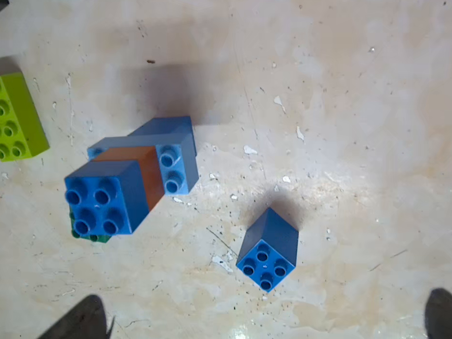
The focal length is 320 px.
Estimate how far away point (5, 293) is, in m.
0.345
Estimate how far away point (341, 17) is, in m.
0.212
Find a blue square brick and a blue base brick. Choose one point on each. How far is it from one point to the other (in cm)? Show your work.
Blue square brick: at (106, 193), depth ≈ 15.7 cm
Blue base brick: at (266, 262), depth ≈ 23.0 cm
Offset in the image plane ≈ 9.8 cm
Depth offset = 23.0 − 15.7 = 7.3 cm
Straight-line distance = √(offset in the image plane² + depth offset²) = √(9.8² + 7.3²) = 12.2 cm
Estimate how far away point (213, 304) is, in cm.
30.1
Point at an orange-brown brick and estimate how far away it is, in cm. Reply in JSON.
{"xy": [125, 153], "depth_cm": 18.8}
